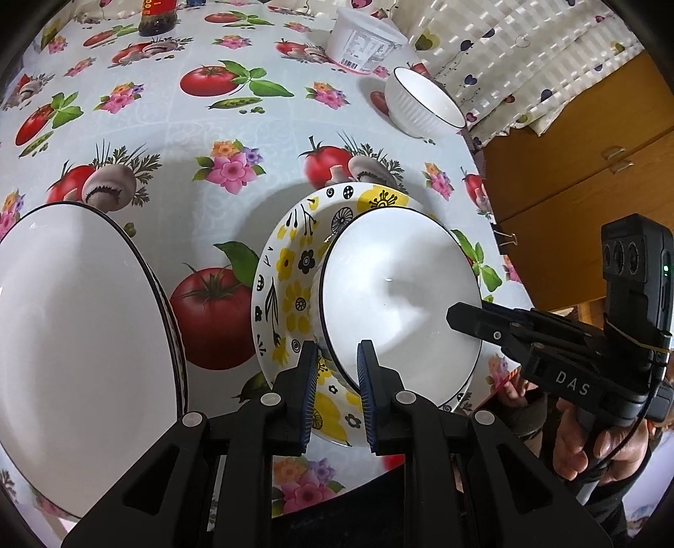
Give the depth of the floral plate @ [286, 274] relative to the camera. I need it in inches.
Approximately 6.1in

How far would I have to move to get from the spot at pixel [361, 119] to the floral plate @ [286, 274] in a straight line? I need it in inches.
Approximately 9.0in

Please tell me whether the white bowl @ [400, 295] or the spot at pixel [361, 119] is farther from the camera.
The spot at pixel [361, 119]

At what distance from the camera does the worktop @ [210, 126] appear? I need it in inches.
Approximately 7.2in

